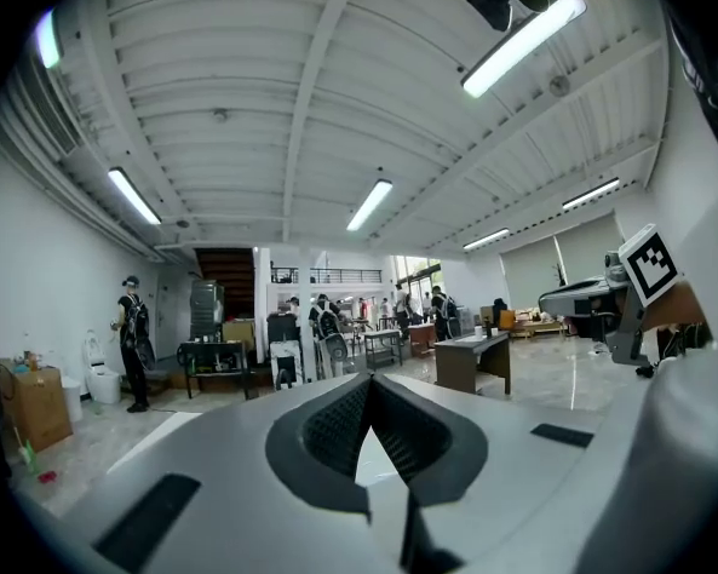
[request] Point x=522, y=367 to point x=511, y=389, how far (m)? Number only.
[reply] 0.9
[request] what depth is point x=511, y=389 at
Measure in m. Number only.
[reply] 1.6
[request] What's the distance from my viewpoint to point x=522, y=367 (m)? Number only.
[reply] 2.1
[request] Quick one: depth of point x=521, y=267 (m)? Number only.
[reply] 4.1
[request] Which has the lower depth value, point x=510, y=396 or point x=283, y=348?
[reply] point x=510, y=396
